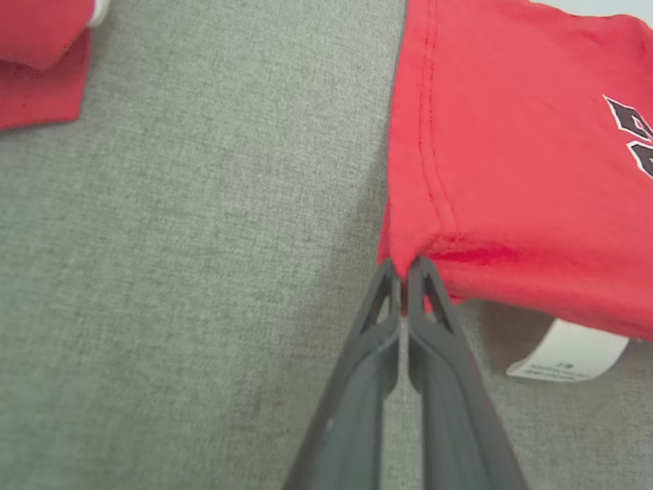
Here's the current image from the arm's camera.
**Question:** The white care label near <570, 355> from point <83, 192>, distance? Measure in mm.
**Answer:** ~149 mm

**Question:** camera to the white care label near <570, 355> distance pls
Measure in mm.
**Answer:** ~117 mm

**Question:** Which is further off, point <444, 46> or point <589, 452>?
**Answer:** Point <444, 46>

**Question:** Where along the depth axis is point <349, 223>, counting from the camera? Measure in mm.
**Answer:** ~142 mm

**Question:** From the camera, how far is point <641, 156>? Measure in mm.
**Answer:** ~203 mm

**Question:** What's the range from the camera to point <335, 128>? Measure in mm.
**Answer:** ~160 mm

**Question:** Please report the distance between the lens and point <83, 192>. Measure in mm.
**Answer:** ~127 mm

